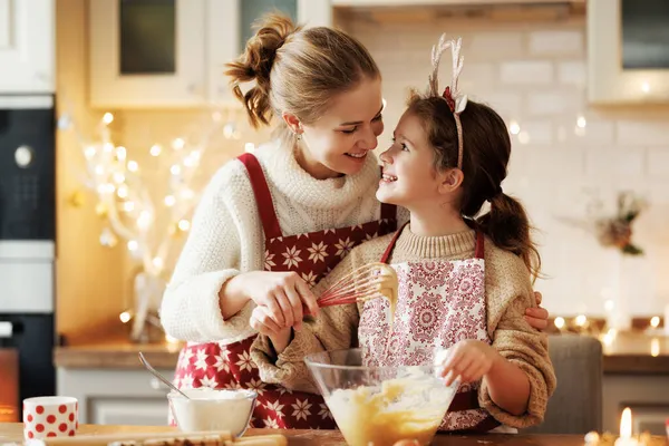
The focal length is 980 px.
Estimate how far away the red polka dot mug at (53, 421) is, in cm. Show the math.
Edges: (22, 418), (78, 418)
True size ≈ 8.1 cm
Size in pixels = 78 − 22 = 56 px
Distance = focal length × true size / size in pixels = 980 × 8.1 / 56 = 141.8 cm
